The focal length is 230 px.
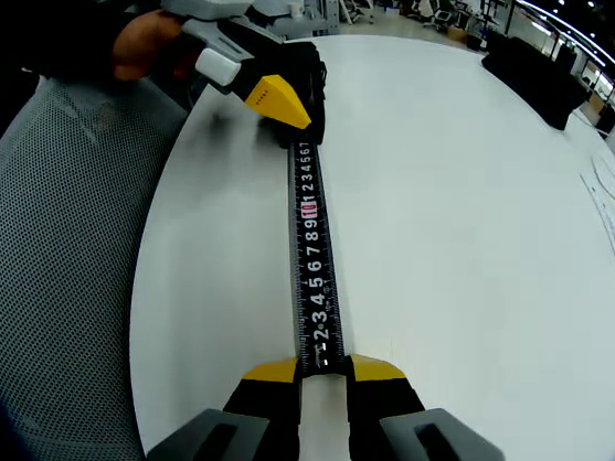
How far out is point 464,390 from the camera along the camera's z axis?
94 mm

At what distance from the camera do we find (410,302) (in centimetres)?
12.7

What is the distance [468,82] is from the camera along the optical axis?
0.26 metres

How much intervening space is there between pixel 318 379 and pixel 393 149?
0.612 feet

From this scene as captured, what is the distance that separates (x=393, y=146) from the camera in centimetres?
19.0

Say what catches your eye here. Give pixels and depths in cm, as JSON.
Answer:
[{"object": "numbered blade", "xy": [313, 263], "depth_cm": 13.2}, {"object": "case", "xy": [303, 82], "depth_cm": 15.4}]

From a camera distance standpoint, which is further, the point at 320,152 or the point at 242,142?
the point at 242,142

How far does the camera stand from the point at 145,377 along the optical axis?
0.12 meters

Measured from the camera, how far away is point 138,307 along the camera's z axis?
0.479 ft

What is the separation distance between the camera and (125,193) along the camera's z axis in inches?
7.59

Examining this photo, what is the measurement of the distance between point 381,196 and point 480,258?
0.287 feet

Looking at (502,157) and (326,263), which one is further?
(502,157)

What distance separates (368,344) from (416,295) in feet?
0.14

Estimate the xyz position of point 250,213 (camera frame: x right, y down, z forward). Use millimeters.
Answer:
(-43, -13, 172)

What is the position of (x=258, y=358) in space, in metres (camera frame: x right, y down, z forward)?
(-0.030, 0.076, 0.122)

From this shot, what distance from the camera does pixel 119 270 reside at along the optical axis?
0.559 feet

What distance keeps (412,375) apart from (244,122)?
0.27m

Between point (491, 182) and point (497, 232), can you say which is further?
point (491, 182)
